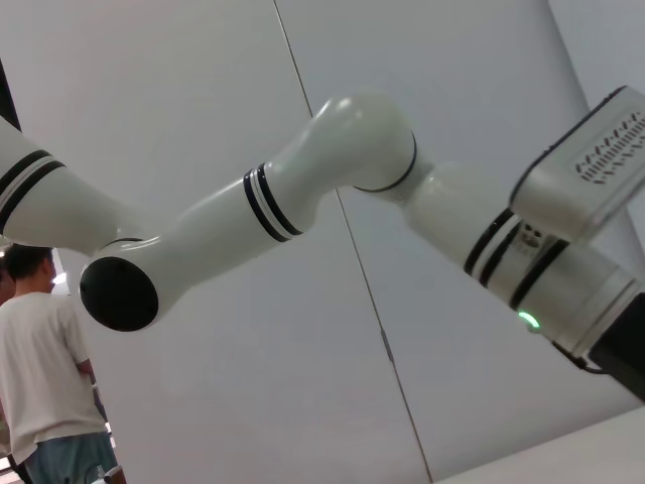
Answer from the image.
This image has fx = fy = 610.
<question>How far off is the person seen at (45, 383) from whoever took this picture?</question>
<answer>about 247.1 centimeters</answer>
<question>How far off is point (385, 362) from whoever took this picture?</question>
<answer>about 86.1 centimeters</answer>
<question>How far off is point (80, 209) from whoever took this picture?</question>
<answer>about 46.1 centimeters</answer>
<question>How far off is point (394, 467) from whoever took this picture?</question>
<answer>about 85.3 centimeters</answer>
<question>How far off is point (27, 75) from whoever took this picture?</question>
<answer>about 87.3 centimeters</answer>
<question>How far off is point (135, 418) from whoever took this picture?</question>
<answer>about 85.9 centimeters</answer>
